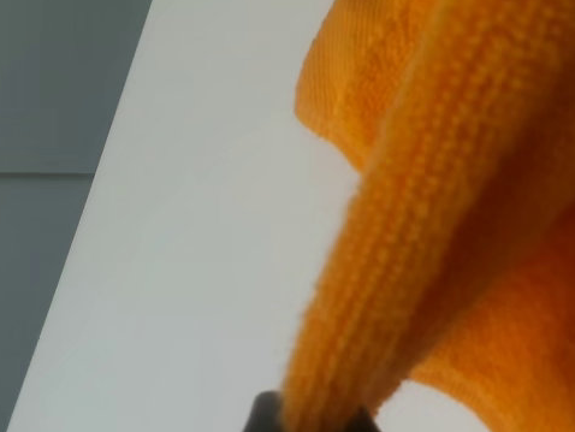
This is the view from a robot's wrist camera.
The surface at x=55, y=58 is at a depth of 43 cm.
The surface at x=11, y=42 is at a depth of 41 cm.
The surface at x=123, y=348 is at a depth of 29 cm.
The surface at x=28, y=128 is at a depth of 45 cm.
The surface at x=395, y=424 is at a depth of 20 cm.
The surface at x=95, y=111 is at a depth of 47 cm.
